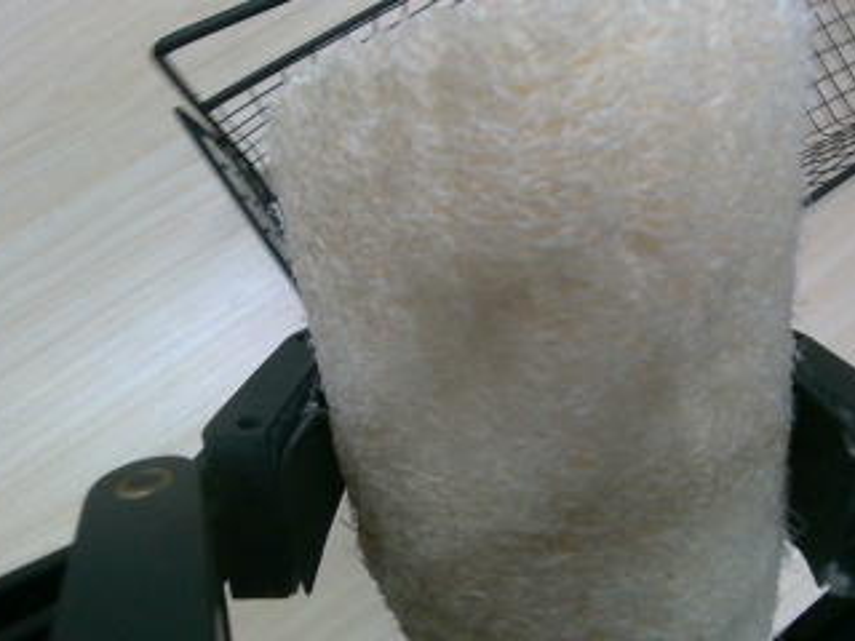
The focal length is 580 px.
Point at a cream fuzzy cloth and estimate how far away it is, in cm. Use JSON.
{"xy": [549, 332], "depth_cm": 5.6}
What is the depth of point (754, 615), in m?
0.073
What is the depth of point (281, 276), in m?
0.270
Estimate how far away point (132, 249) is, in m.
0.259
